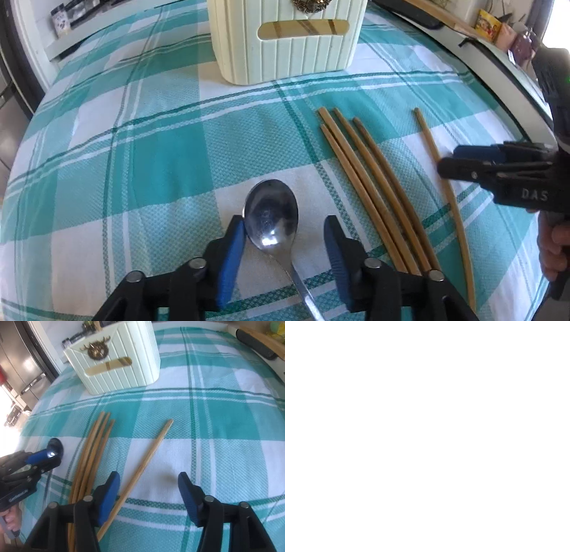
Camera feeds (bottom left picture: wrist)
the spot at pixel (175, 507) depth (mm) = 110
the spot at pixel (174, 377) depth (mm) = 216
the spot at pixel (221, 479) depth (mm) = 110
the spot at pixel (245, 460) depth (mm) = 109
the spot at pixel (105, 480) depth (mm) = 145
the spot at pixel (206, 503) depth (mm) = 66
